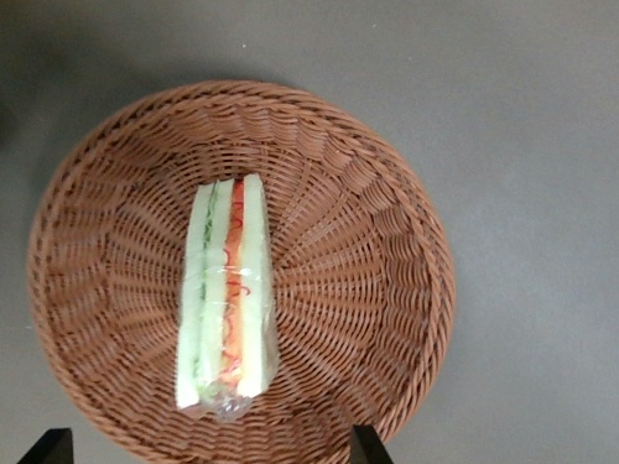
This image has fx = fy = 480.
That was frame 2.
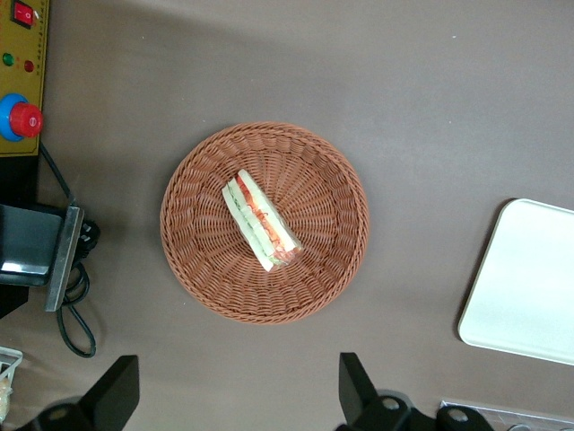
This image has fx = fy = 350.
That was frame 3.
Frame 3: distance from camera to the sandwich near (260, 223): 44.6cm
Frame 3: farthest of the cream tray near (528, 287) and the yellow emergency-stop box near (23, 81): The cream tray
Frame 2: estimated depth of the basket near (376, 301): 36.5cm
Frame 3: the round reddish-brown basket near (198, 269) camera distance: 52.3cm
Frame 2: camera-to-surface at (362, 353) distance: 37.4cm
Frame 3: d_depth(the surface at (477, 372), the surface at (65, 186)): 11.4cm
